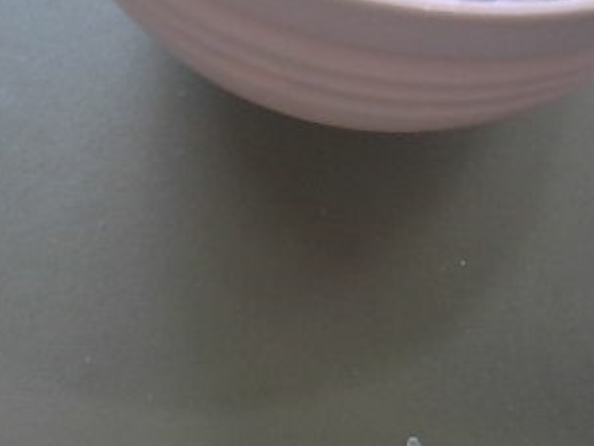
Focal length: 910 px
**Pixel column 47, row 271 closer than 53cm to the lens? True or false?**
True.

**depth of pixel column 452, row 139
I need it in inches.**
I'd estimate 10.6in.

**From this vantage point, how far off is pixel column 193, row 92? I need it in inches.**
It's about 10.4in away.

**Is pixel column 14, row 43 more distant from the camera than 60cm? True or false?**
False.

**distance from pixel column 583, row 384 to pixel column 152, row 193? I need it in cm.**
It's about 12.7cm.

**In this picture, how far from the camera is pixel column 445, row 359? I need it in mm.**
I'd say 238mm.

